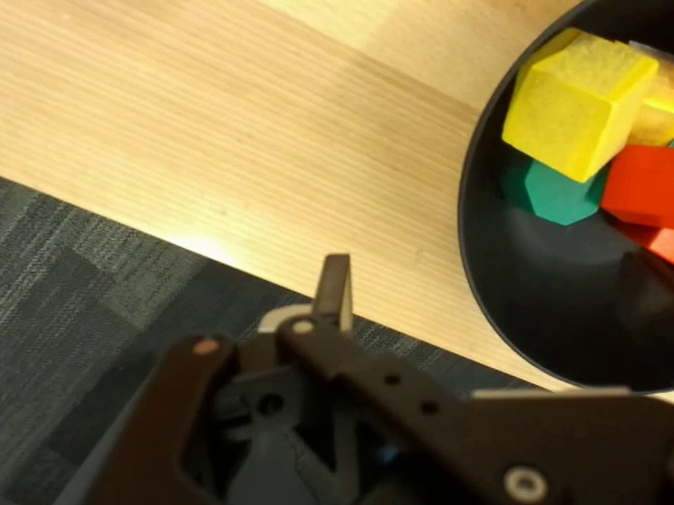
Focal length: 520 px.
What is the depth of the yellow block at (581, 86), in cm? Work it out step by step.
Real size ≈ 4.8 cm
Endpoints: (547, 165), (603, 38)
Apparent size = √((603 - 547)² + (165 - 38)²) = 139 px
Depth = focal length · real size / apparent size = 520 · 4.8 / 139 = 18.0 cm
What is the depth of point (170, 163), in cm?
26.2
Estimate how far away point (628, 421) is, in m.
0.088
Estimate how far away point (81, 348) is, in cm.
113.7
